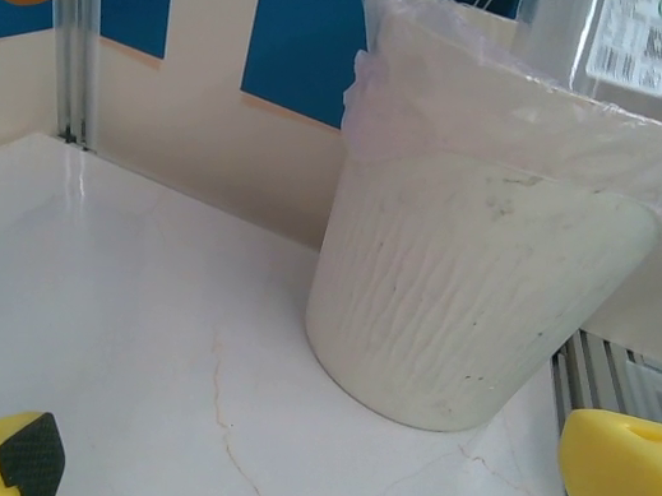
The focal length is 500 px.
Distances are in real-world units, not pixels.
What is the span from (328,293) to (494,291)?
15.0 cm

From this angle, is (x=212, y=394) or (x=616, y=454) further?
(x=212, y=394)

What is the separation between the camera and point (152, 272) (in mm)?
498

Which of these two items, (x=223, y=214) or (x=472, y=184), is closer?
(x=472, y=184)

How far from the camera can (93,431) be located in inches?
13.74

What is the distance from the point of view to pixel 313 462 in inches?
15.09

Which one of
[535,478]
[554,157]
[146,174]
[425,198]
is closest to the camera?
[554,157]

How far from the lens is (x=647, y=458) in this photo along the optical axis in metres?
0.074

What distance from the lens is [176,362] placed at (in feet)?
1.374

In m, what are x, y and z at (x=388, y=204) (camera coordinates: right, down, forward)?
(0.039, -0.030, 0.351)

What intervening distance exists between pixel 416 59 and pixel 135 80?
0.486 metres

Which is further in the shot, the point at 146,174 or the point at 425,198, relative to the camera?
the point at 146,174

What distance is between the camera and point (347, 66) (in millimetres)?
570

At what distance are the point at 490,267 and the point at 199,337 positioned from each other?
262mm

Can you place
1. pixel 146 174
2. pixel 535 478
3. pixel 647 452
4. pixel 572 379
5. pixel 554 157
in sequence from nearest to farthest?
pixel 647 452 → pixel 554 157 → pixel 535 478 → pixel 572 379 → pixel 146 174

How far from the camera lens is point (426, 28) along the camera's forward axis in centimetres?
29.1

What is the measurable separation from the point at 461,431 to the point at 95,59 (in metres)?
0.631

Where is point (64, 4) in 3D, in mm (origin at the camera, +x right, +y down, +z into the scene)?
(-331, -303, 599)

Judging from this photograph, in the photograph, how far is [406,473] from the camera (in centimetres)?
40.0

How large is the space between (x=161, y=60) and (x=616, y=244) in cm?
55.7

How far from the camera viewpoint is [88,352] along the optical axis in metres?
0.400

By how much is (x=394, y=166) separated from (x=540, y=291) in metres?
0.126

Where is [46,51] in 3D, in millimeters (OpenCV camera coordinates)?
(-361, -250, 612)
